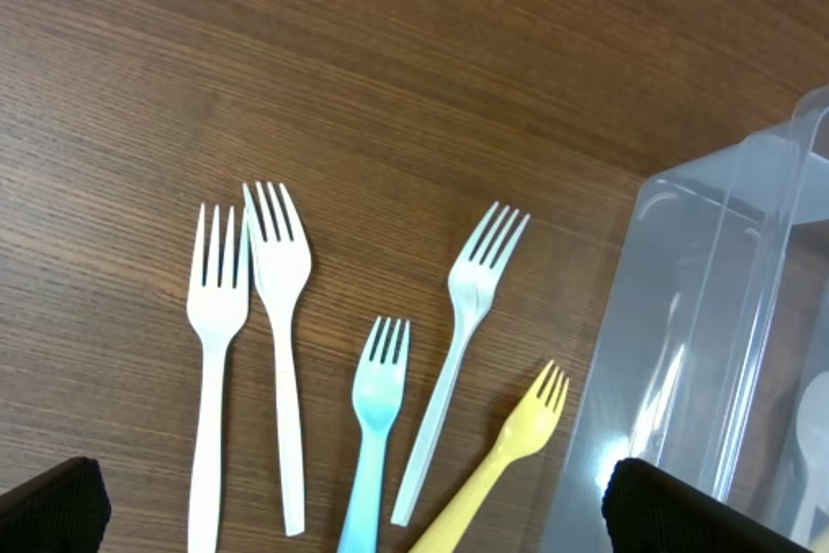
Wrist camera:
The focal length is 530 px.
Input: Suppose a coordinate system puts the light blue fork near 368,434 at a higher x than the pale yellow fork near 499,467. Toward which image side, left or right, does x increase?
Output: Left.
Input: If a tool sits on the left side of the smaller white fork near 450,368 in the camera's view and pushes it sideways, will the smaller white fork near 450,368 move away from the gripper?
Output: Yes.
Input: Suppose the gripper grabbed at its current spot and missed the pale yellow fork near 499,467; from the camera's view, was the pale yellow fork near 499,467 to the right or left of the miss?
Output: Right.
